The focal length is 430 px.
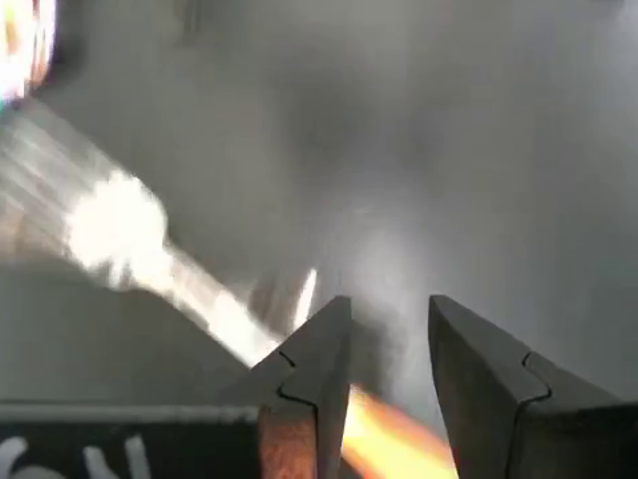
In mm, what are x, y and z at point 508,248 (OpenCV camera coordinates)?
(77, 4, 169)

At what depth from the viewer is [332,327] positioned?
0.083 m

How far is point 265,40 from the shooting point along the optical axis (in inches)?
7.87

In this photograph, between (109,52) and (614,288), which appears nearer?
(614,288)

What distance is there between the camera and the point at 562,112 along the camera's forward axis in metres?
0.187

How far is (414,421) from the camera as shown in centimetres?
15.1

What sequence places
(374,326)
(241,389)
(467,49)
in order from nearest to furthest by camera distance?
(241,389) < (374,326) < (467,49)

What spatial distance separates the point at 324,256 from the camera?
0.170m

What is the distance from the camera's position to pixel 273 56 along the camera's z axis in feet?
0.648

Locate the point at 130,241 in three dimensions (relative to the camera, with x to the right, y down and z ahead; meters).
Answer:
(-0.073, 0.001, 0.174)

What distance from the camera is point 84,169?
0.184 meters

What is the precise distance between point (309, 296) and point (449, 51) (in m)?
0.132

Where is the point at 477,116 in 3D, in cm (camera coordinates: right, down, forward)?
(7.1, -5.5, 18.8)

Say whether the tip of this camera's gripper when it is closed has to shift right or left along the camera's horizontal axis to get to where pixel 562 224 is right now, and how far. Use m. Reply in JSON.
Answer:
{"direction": "right", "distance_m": 0.083}

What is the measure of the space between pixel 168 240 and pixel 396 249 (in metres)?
0.090

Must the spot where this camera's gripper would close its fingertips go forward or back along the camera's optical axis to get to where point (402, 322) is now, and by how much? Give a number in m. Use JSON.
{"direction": "forward", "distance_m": 0.053}

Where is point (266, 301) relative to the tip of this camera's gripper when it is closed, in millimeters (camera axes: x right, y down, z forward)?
(-38, 5, 57)

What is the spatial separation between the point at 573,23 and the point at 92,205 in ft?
0.776

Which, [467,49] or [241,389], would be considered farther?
[467,49]

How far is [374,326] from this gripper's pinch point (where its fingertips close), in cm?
5.5

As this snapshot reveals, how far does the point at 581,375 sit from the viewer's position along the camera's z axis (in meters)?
0.155

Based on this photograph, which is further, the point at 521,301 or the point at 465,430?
the point at 521,301

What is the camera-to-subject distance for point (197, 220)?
0.576ft

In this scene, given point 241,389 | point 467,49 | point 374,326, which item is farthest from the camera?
point 467,49

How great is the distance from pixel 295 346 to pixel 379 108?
14.1 cm

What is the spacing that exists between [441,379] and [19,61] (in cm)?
20.3

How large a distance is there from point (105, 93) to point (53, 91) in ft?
0.076
